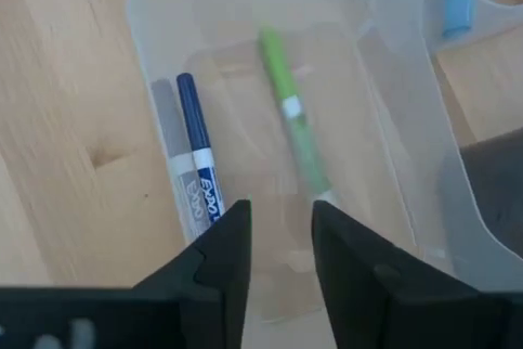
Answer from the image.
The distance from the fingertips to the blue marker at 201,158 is 4.5 inches.
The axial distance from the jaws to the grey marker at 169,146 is 4.6 inches.
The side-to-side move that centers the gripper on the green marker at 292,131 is 0.7 inches to the right.
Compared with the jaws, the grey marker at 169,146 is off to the left.
